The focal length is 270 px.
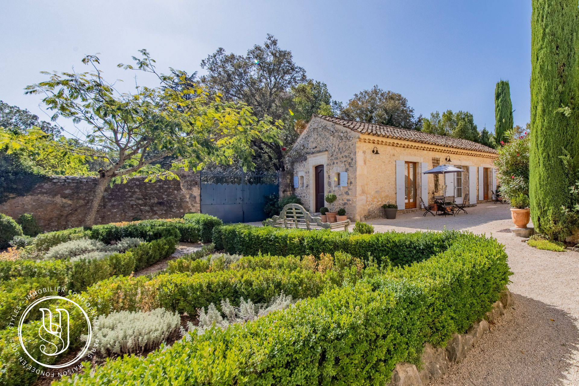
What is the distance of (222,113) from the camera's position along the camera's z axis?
215 inches

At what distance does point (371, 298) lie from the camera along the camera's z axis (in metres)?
1.88

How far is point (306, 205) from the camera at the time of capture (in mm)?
12062

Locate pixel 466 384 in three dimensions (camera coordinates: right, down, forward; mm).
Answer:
(1352, 1456, 2039)

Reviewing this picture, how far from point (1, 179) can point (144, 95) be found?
22.5 feet

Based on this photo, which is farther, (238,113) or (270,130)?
(238,113)

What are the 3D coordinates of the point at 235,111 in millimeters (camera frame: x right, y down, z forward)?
(-1129, -1717, 5613)

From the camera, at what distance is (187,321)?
254 centimetres

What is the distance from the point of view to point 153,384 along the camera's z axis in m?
1.05

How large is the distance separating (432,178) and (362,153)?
4.45m

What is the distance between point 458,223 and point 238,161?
1061 cm

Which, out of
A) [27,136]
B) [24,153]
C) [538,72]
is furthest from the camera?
[24,153]

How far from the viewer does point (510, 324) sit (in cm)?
285

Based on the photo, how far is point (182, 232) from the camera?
7207 mm

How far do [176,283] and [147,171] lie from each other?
4.90 meters

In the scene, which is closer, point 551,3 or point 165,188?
point 551,3

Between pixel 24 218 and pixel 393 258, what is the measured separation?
10660mm

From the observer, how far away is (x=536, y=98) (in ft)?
19.0

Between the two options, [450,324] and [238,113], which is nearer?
[450,324]

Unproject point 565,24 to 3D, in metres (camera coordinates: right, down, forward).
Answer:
(5.60, -3.41, 5.42)

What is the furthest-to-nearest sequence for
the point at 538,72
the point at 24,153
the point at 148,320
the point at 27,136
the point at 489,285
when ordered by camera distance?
the point at 24,153 > the point at 538,72 > the point at 27,136 > the point at 489,285 > the point at 148,320

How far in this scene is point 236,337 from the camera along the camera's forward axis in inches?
55.8

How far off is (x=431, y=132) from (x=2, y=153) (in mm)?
22745
